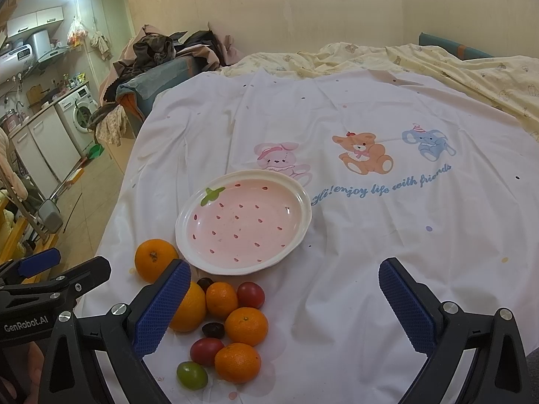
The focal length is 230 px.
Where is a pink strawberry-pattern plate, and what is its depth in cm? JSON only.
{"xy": [248, 218], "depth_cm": 34.6}
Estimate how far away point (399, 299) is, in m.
0.081
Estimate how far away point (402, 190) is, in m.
0.335
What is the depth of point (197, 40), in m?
1.050
